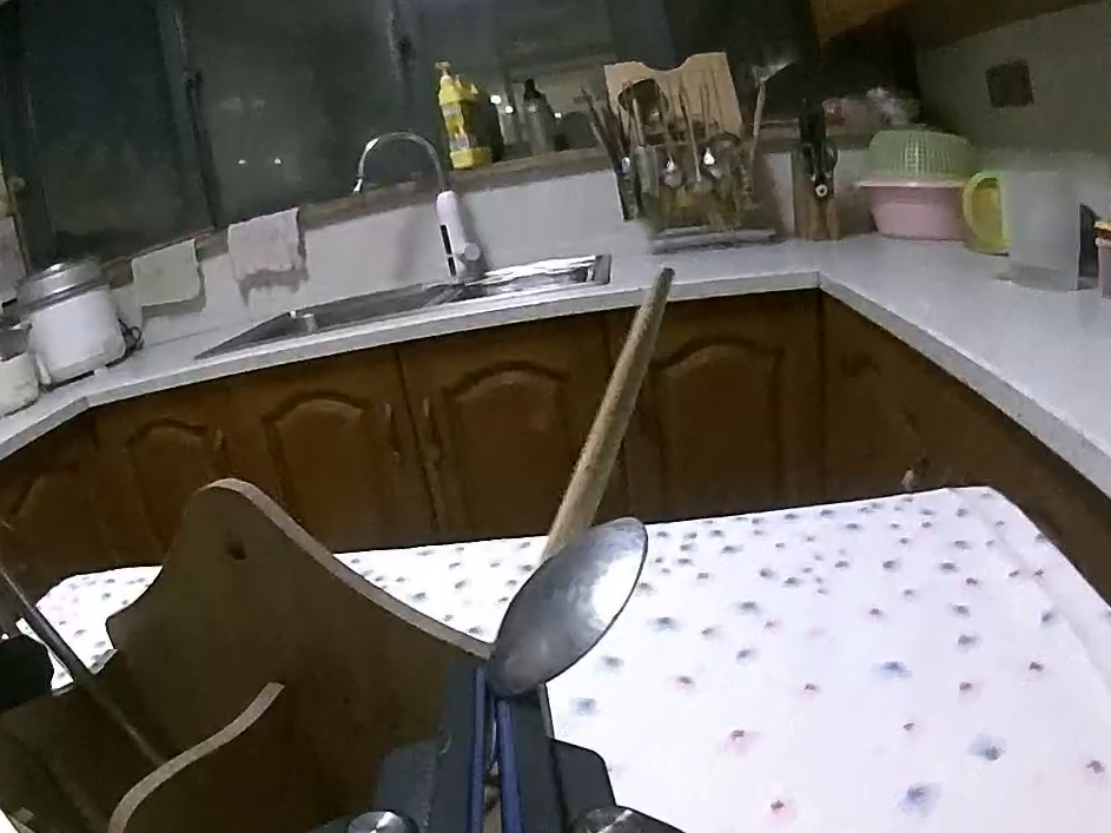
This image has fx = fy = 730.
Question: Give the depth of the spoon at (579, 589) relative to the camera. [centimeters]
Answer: Roughly 11.5 centimeters

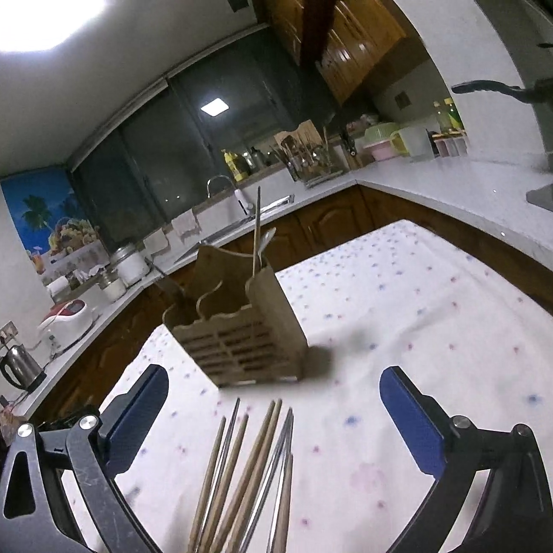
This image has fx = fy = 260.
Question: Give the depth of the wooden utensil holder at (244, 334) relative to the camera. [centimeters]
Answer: Roughly 29.5 centimeters

